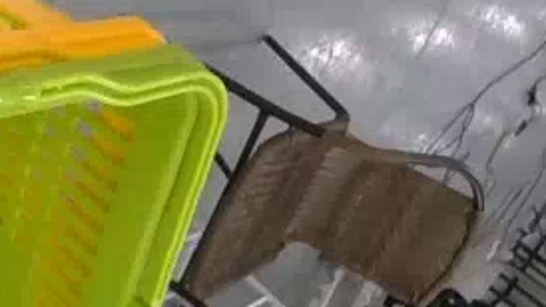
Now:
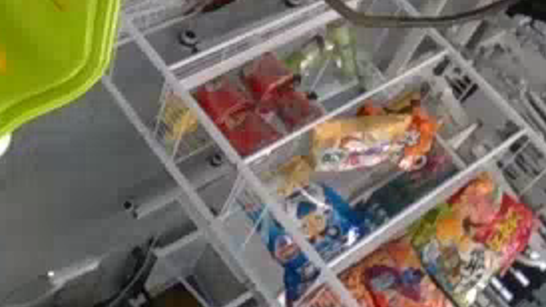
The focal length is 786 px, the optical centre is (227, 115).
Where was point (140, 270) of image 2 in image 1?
out of view
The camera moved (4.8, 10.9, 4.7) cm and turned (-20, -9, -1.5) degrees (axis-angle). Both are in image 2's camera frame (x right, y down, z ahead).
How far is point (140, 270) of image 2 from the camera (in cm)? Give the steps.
In image 1: out of view, so can't triangulate
Depth ≈ 379.9 cm
